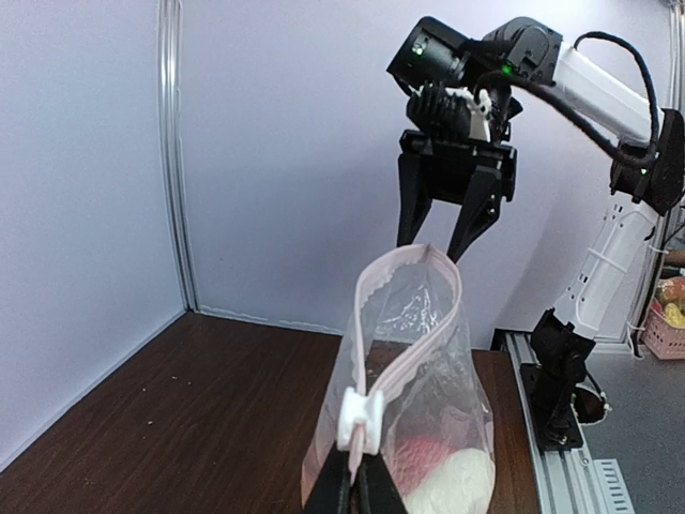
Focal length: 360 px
**Question:** the spot at 80,203 or the spot at 548,79 nearer to camera
[A] the spot at 548,79
[B] the spot at 80,203
**Answer:** A

**Question:** the spot at 276,274 or the spot at 500,86 nearer to camera
[A] the spot at 500,86
[B] the spot at 276,274
**Answer:** A

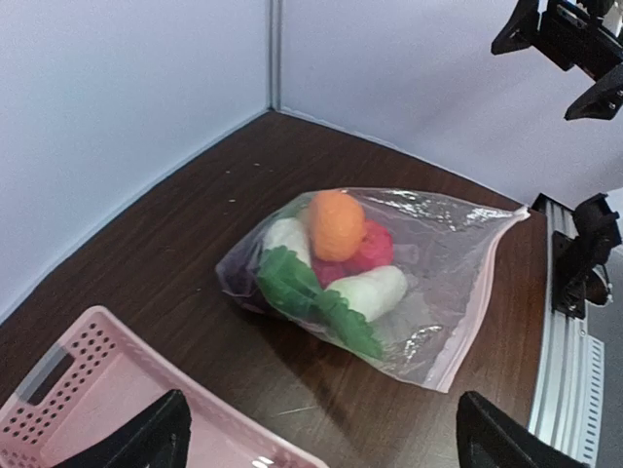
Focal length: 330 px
**Question:** the spot at 421,19 or the spot at 147,439 nearer to camera
[A] the spot at 147,439
[B] the spot at 421,19
**Answer:** A

**Question:** the spot at 161,245 or the spot at 151,136 nearer to camera
[A] the spot at 151,136
[B] the spot at 161,245
**Answer:** B

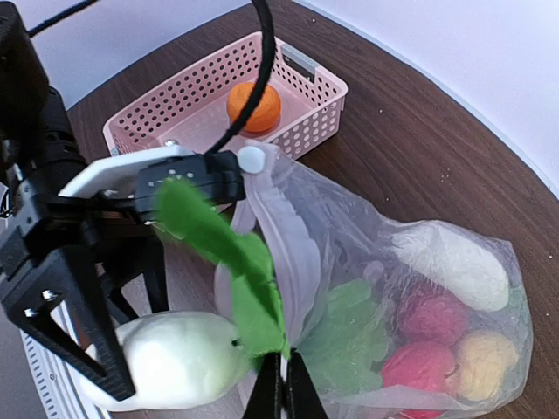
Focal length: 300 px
**Question:** the spot at 375,90 or the spot at 53,344 nearer to camera
[A] the spot at 375,90
[B] the spot at 53,344
**Answer:** B

**Question:** the spot at 297,17 or the spot at 160,319 nearer to camera
[A] the spot at 297,17
[B] the spot at 160,319
**Answer:** B

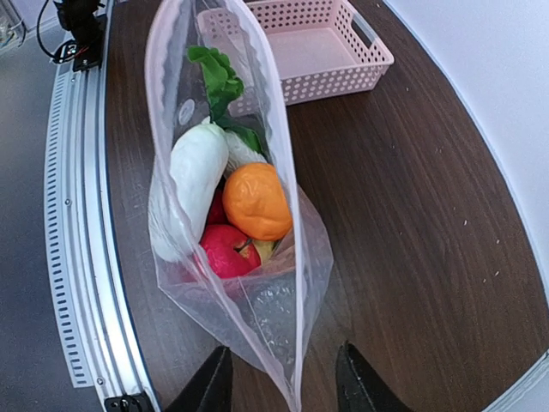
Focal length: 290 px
**Question:** the spot at 448,395 or the spot at 449,157 nearer to camera
[A] the spot at 449,157
[B] the spot at 448,395
**Answer:** B

**Question:** the spot at 196,207 or the spot at 365,384 nearer to camera
[A] the spot at 196,207
[B] the spot at 365,384
**Answer:** B

